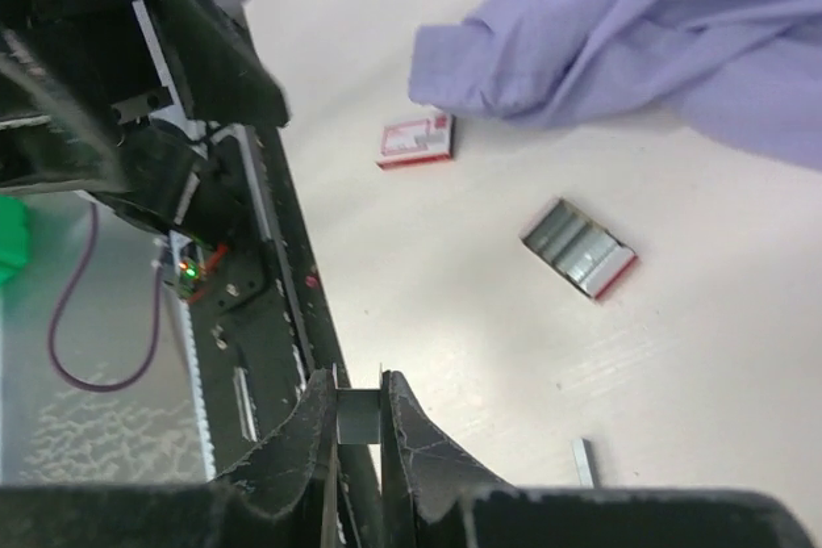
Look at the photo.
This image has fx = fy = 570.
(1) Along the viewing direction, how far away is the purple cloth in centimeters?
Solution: 31.8 centimetres
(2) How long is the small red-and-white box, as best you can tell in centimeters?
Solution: 6.3 centimetres
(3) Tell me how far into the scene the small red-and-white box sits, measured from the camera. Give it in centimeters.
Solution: 47.4 centimetres
